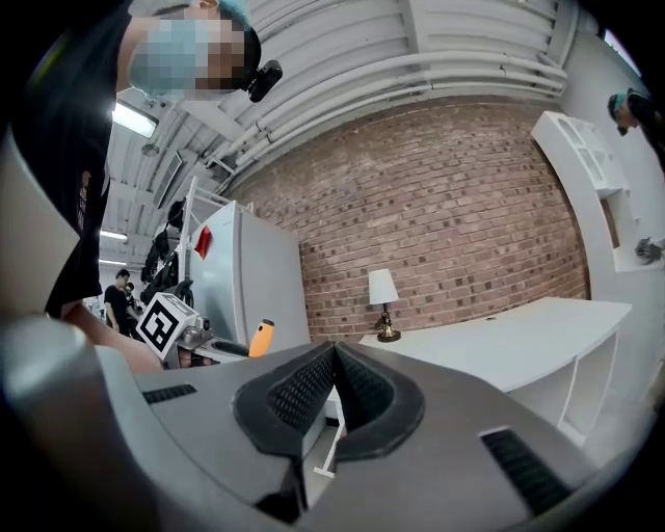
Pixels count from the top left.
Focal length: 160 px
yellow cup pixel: not in view
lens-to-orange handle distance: 0.212 m
